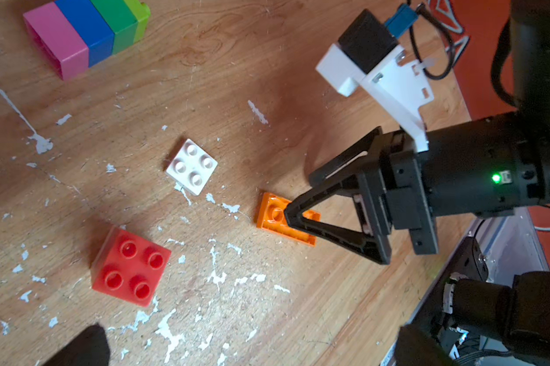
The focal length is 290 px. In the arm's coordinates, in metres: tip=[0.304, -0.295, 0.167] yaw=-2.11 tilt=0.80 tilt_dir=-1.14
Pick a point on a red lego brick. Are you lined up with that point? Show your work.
Red lego brick: pixel (130, 267)
Going straight down, the gripper lands at: (152, 274)
Offset right in the image ~ -0.024 m
Offset up in the image ~ 0.013 m
Image right, in the arm's axes = (cos(yaw), sin(yaw)) = (cos(-2.11), sin(-2.11)) = (-0.513, -0.858)
Image up, in the arm's axes = (-sin(yaw), cos(yaw)) = (0.858, -0.513)
Move = offset right * image right + offset up * image up = -0.024 * (-0.513, -0.858) + 0.013 * (0.858, -0.513) = (0.023, 0.014) m
Goal = tip + move = (0.304, -0.295) + (0.023, 0.014) = (0.327, -0.281) m
Distance to move = sqrt(0.023**2 + 0.014**2) = 0.027 m
Lined up (within 0.02 m)? 0.027 >= 0.02, so no
